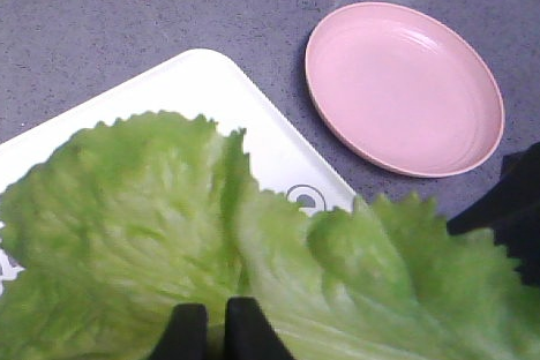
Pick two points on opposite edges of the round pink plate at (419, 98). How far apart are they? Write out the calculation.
Real span ≈ 19.5 cm
Edge pixels: (308, 43), (500, 139)
Span in pixels = sqrt((500 - 308)^2 + (139 - 43)^2) = 215 px
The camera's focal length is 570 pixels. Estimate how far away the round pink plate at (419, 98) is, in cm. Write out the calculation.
Distance = focal length * real span / span in pixels = 570 * 19.5 / 215 = 51.7 cm
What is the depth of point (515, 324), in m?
0.134
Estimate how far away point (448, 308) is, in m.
0.133
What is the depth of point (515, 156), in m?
0.157
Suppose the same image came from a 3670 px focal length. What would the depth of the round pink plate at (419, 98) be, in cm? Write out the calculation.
Distance = focal length * real span / span in pixels = 3670 * 19.5 / 215 = 332.9 cm
